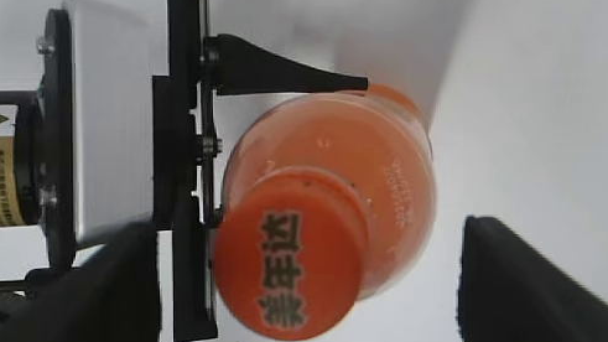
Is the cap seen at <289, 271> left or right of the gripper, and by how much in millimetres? Left by 4 millimeters.
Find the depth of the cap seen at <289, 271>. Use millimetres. 112 millimeters.
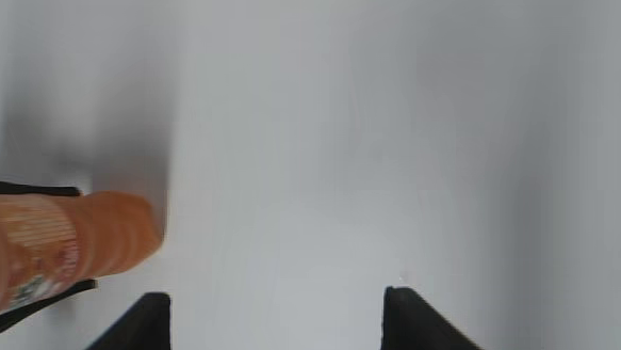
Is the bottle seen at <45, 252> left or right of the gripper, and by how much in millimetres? Left by 114 millimeters.
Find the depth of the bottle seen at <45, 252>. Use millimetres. 264 millimeters.
